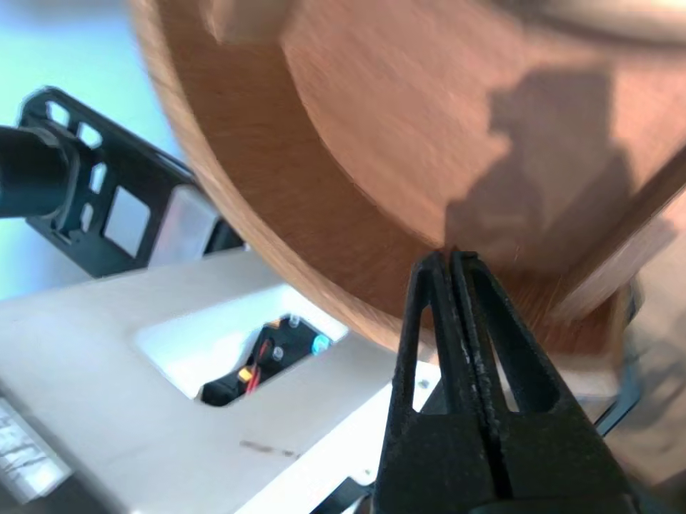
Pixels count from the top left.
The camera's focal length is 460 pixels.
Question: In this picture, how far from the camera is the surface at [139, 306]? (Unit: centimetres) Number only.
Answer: 25.3

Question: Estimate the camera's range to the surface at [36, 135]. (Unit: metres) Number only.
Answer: 0.443

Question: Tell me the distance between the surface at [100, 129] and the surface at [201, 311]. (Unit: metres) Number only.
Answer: 0.283

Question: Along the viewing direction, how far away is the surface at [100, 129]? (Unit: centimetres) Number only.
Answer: 45.9

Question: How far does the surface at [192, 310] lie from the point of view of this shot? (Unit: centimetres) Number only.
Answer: 26.9

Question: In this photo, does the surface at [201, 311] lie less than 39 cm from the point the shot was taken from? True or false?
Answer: true

